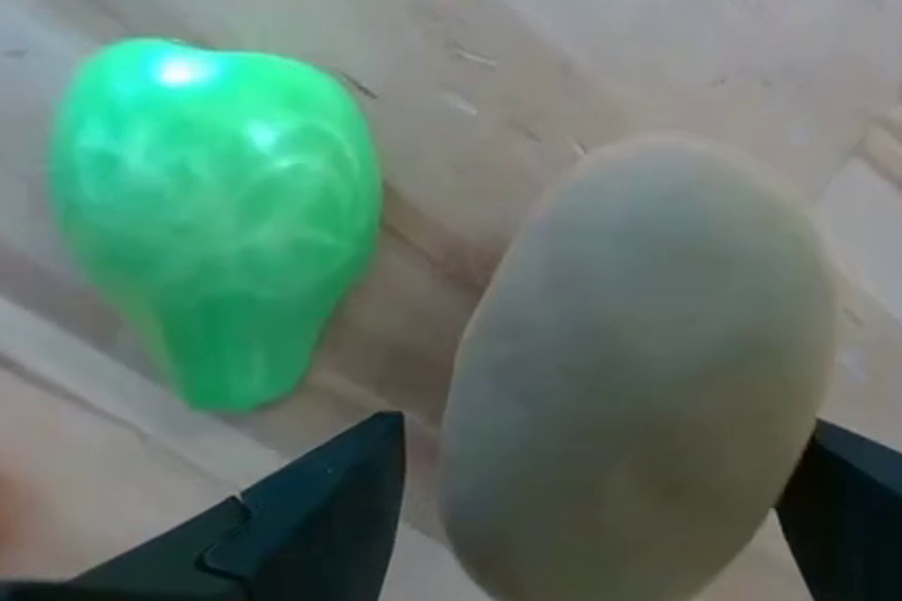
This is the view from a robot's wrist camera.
Question: If I want to set a napkin beside the tan oval fruit at column 647, row 356 on the side facing the green fruit at column 215, row 182, which side of the tan oval fruit at column 647, row 356 is that in the image, left or right?
1) right
2) left
Answer: 2

Question: Sweeping the tan oval fruit at column 647, row 356 closer to the green fruit at column 215, row 182: fingers go on which side of the tan oval fruit at column 647, row 356, left or right, in the camera view?
1) right
2) left
Answer: 1

